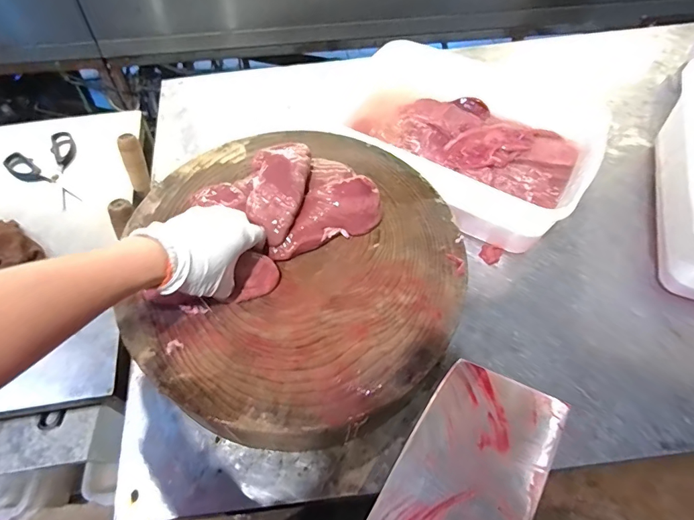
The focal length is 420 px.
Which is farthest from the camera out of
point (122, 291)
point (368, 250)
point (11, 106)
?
point (11, 106)

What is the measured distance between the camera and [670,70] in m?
0.861

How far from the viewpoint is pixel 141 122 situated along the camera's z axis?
0.743 metres

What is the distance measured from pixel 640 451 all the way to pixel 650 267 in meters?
0.256

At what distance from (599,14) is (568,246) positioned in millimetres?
1101

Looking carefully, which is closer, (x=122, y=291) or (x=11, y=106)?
(x=122, y=291)

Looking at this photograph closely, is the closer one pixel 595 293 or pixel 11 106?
pixel 595 293

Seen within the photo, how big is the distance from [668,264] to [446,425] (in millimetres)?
413

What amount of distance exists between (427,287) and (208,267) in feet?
0.784

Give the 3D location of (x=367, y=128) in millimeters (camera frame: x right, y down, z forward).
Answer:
(31, -225, 723)

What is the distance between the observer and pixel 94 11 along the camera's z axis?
3.593ft

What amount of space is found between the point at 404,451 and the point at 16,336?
0.325m

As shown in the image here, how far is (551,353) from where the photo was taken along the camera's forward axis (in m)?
0.560

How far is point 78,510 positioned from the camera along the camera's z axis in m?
1.010

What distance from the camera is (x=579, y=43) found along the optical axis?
942mm

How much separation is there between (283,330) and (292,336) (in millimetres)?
12

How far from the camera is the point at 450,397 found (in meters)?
0.411

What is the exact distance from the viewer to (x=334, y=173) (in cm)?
51.1

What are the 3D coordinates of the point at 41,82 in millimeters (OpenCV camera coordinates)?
(-1084, -629, 1363)

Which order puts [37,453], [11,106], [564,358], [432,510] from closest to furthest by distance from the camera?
[432,510] → [564,358] → [37,453] → [11,106]

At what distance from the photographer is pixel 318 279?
473 mm

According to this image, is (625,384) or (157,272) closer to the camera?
(157,272)

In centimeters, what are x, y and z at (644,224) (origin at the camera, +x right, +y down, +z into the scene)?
(42.7, -5.2, 66.6)
